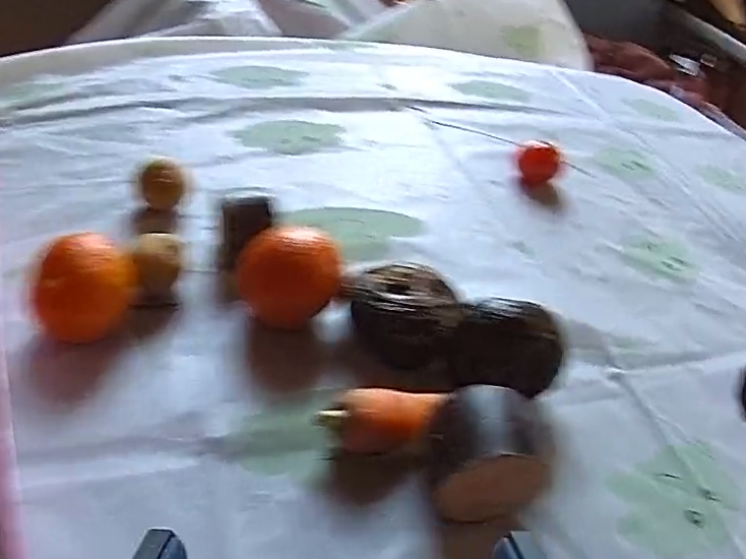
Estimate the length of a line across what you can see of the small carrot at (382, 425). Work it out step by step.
Actual span: about 2.0 cm
Endpoints: (382, 388), (382, 452)
Span in pixels = 452 - 388 = 64 px
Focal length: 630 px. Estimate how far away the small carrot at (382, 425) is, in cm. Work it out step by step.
Depth = focal length * actual span / span in pixels = 630 * 2.0 / 64 = 19.7 cm
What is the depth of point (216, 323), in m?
0.237
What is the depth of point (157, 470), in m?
0.187
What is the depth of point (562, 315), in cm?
26.7
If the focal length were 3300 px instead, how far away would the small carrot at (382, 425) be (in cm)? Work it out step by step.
Depth = focal length * actual span / span in pixels = 3300 * 2.0 / 64 = 103.1 cm
